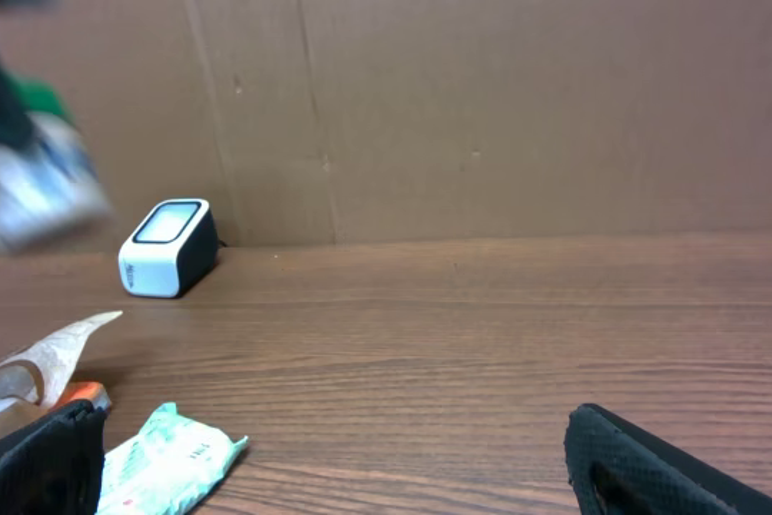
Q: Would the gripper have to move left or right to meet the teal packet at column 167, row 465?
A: left
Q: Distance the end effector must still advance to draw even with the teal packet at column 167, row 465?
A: 148 mm
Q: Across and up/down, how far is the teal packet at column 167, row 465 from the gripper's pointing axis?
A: left 119 mm, down 183 mm
